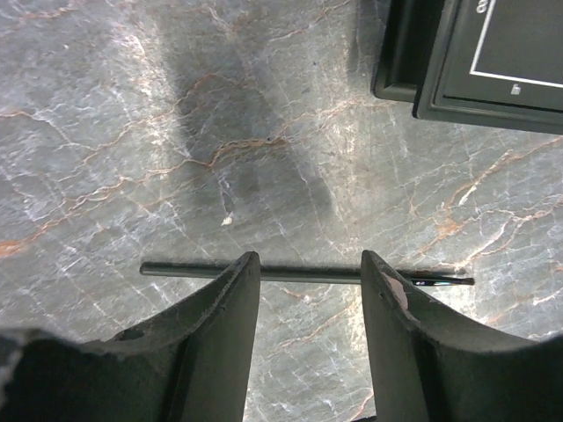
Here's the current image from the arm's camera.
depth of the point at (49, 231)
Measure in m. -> 0.156 meters
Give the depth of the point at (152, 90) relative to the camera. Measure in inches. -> 5.4 inches
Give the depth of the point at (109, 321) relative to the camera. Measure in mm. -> 179 millimeters
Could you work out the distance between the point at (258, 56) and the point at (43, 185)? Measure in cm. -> 9.2 centimeters
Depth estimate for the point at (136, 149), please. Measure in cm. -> 14.5 centimeters
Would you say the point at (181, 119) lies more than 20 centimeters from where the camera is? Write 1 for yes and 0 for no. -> 0
